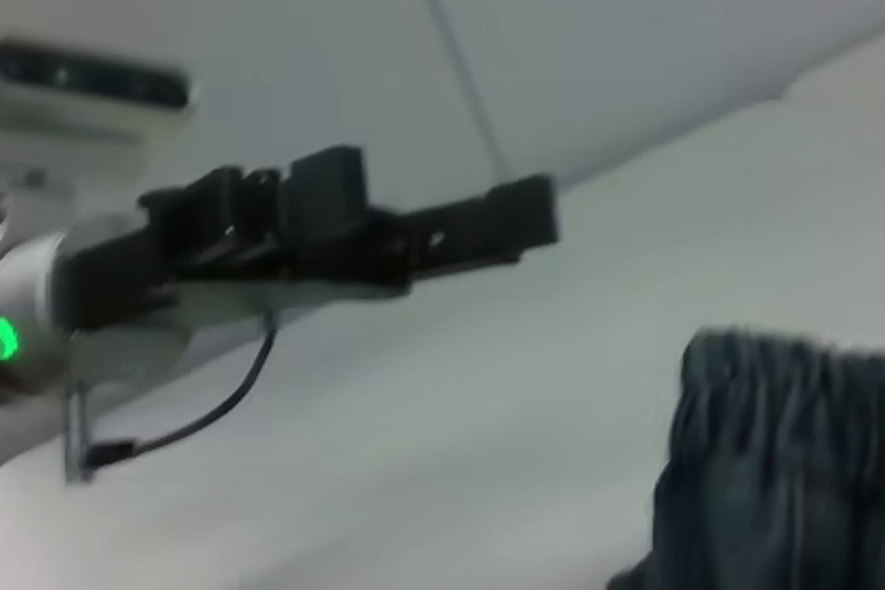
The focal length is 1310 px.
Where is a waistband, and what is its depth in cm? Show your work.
Pixel: (868, 419)
Opposite edges: (861, 485), (875, 353)
Apparent size = √((875 − 861)² + (485 − 353)²) = 133 px
Actual size ≈ 4.0 cm
Depth = focal length × actual size ÷ apparent size = 1310 × 4.0 ÷ 133 = 39.4 cm
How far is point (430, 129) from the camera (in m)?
0.901
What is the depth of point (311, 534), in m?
0.601
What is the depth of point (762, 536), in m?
0.356
